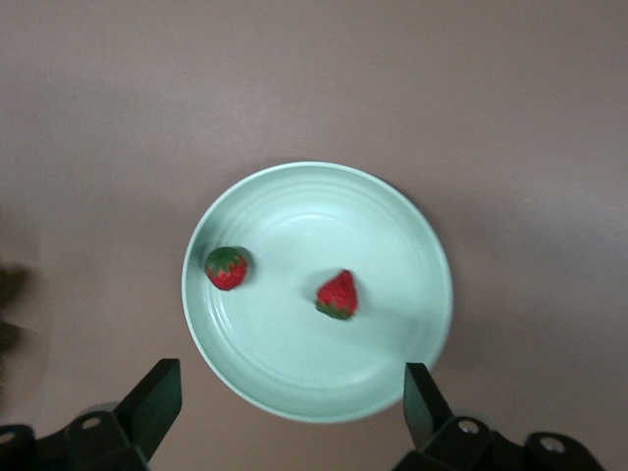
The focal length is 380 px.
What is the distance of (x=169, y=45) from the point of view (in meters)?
0.285

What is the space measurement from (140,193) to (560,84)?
32.1 centimetres

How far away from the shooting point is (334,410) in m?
0.297

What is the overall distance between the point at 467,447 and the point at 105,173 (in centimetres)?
32.0

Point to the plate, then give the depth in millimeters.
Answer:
(294, 393), 307 millimeters

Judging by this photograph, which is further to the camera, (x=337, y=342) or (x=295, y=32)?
(x=337, y=342)

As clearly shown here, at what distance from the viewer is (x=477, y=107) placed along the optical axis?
26.5 cm

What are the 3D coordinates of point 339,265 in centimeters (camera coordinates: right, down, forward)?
(1.7, 2.0, 29.3)

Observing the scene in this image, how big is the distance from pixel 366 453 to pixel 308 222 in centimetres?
20.5

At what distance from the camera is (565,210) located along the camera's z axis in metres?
0.269

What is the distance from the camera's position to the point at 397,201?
261 mm

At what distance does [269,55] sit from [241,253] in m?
0.150

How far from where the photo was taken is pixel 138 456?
8.4cm

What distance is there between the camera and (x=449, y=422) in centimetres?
10.8

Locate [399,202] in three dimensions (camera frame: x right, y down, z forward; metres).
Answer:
(0.057, -0.025, 0.261)

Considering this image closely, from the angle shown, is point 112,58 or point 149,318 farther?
point 149,318

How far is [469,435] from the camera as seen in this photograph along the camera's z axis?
0.331ft
